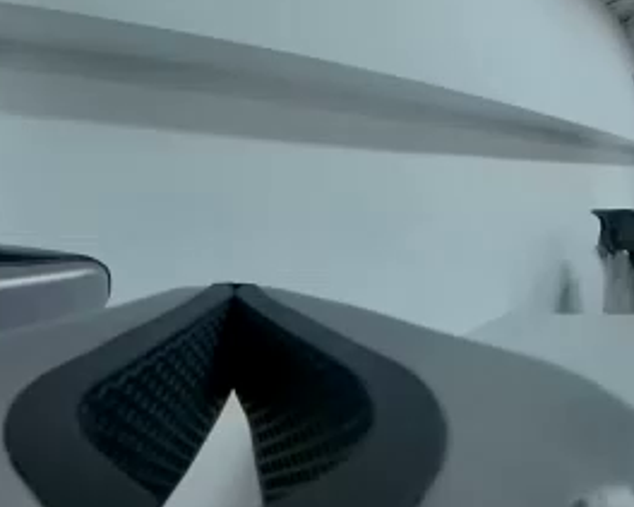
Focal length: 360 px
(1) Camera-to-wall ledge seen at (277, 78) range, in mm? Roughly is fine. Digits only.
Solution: 795
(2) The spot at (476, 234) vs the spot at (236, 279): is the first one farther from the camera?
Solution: yes
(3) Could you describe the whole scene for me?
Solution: Two dark, textured gripper fingers meet at a point at the bottom of the view, in front of a pale, mostly bare background. A long grey band slants across the upper part, and a rounded grey object with a dark edge pokes in from the left. On the right there is a small dark item above something pale, and the whole image has a cool bluish-grey tint.
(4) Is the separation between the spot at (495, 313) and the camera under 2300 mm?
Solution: yes
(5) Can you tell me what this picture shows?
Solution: A close-up view past a gripper's dark, ridged fingertips toward a pale surface with a long grey band running across it.
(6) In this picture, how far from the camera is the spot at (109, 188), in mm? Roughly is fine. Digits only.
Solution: 622
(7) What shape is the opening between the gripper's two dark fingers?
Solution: A narrow, pointed triangle
